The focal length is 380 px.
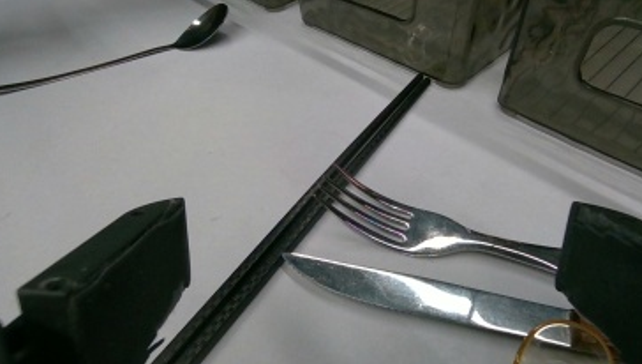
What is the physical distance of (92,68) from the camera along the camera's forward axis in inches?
11.79

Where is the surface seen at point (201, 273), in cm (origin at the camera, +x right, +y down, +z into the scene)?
(-5.0, 3.9, 16.4)

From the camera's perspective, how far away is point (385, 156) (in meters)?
0.197

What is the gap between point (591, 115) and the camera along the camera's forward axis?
17.1 centimetres

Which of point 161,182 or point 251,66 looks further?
point 251,66

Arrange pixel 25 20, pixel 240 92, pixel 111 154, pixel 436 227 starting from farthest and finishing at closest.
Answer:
pixel 25 20 > pixel 240 92 > pixel 111 154 > pixel 436 227

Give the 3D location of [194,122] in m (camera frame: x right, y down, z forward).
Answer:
(-0.077, -0.036, 0.237)

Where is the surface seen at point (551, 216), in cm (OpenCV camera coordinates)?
(9.9, 1.5, 16.1)

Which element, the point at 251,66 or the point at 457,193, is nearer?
the point at 457,193

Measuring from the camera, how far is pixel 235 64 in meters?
0.277

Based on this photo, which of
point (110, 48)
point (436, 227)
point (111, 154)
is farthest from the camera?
point (110, 48)

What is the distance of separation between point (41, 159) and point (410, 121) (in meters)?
0.217

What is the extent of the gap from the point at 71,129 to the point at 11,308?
12.3 cm

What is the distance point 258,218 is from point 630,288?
14.2cm

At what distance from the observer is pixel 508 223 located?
16.1 cm

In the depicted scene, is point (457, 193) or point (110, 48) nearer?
point (457, 193)

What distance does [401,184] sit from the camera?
0.183 metres

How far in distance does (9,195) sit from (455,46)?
0.258 metres

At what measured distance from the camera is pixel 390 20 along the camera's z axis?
9.12 inches

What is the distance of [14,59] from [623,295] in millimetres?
423

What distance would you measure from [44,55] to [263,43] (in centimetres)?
18.8

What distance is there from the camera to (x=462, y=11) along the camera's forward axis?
0.639ft

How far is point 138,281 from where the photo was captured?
0.216 ft
